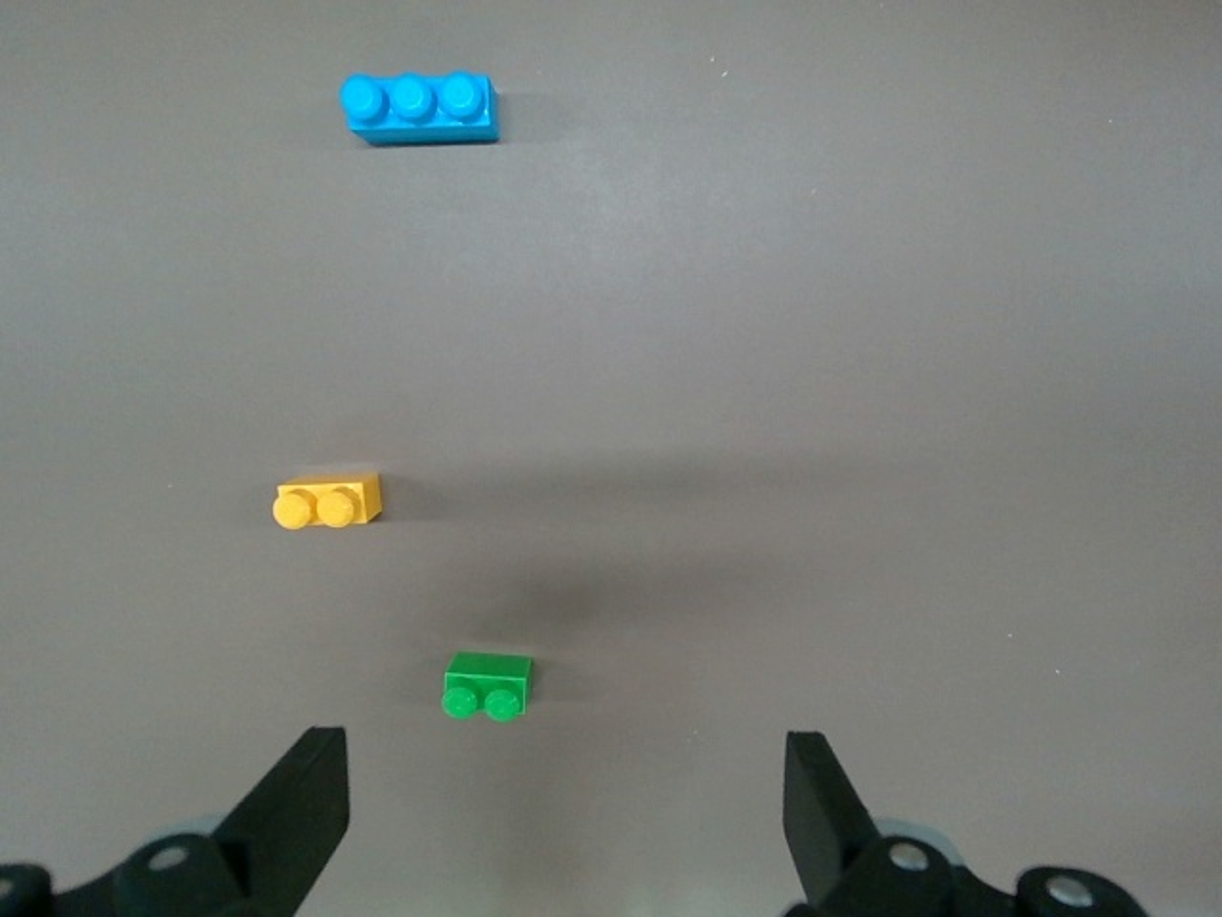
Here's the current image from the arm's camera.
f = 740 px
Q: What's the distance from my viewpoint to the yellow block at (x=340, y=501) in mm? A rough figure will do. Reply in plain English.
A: 524 mm from the camera.
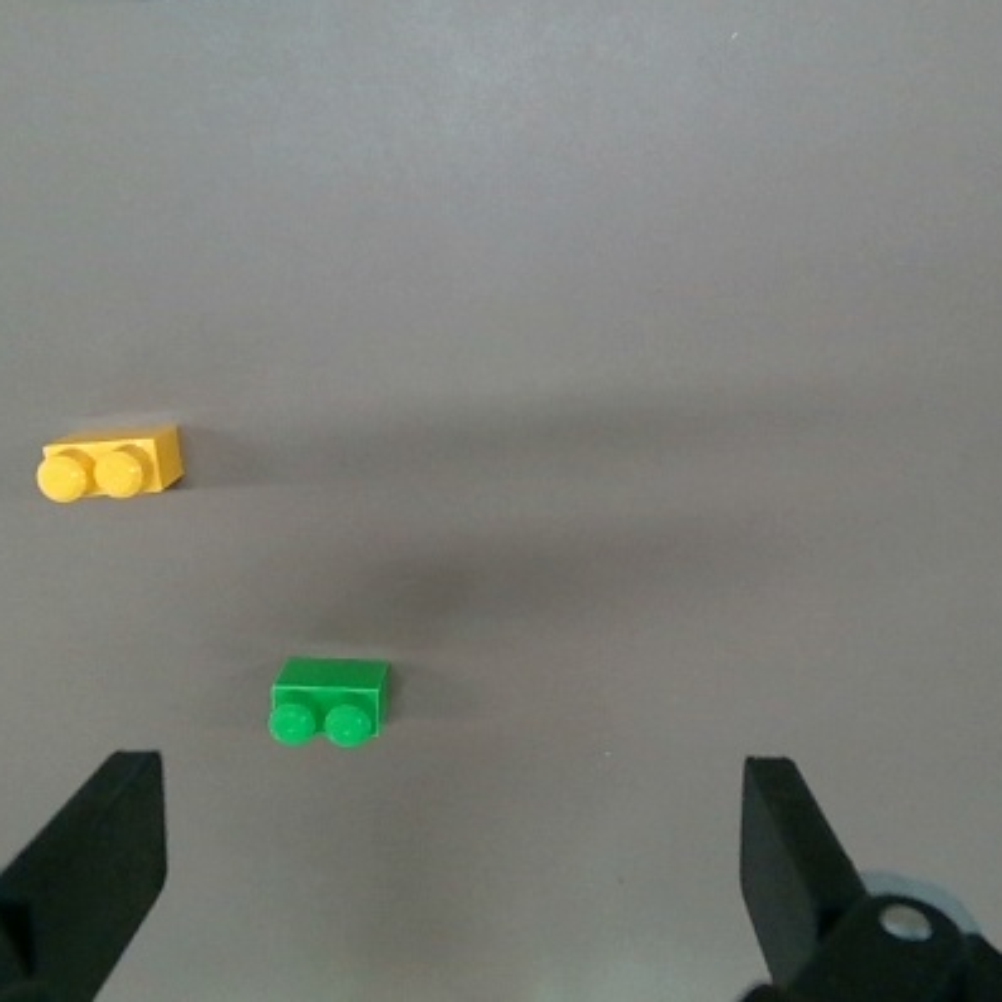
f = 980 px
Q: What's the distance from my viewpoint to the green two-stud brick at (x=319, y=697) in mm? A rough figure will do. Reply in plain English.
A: 561 mm from the camera.
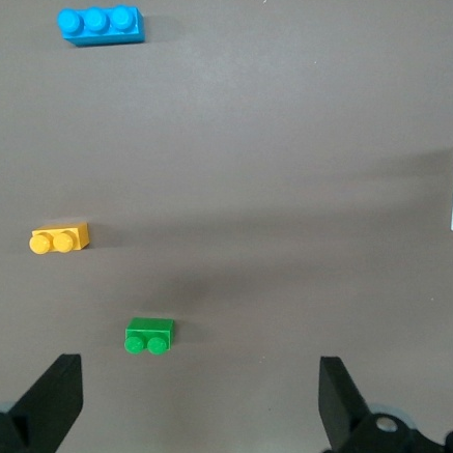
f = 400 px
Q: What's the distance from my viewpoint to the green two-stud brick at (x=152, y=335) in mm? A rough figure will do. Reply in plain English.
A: 560 mm from the camera.
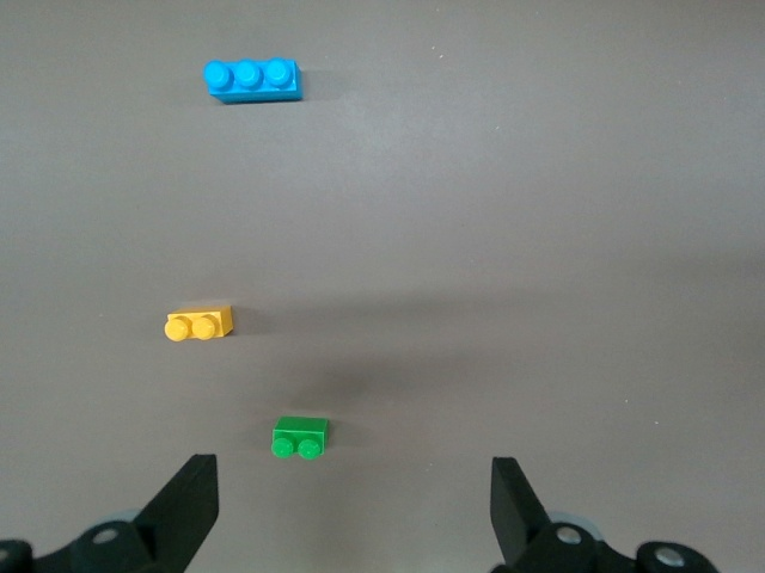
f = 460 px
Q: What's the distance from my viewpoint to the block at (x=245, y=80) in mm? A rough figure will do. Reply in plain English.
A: 480 mm from the camera.
